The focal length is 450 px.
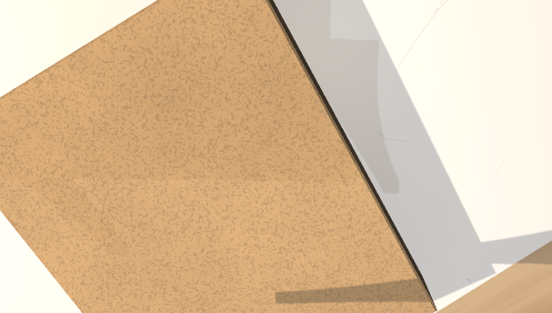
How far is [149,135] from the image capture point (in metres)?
0.153

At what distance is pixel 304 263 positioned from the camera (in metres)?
0.163

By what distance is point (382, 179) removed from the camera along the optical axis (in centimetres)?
17.8

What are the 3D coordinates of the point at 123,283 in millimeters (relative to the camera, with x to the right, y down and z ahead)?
(-56, 47, 171)

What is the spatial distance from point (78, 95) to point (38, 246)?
0.059 meters

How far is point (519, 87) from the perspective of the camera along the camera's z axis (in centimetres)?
16.3

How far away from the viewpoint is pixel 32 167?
0.160 meters

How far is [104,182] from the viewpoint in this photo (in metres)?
0.160

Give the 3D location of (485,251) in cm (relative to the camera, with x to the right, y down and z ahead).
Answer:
(8.8, 4.0, 18.4)

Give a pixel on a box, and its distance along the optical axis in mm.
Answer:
(197,189), 158 mm

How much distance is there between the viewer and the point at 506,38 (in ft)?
0.520

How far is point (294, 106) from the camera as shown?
0.147m
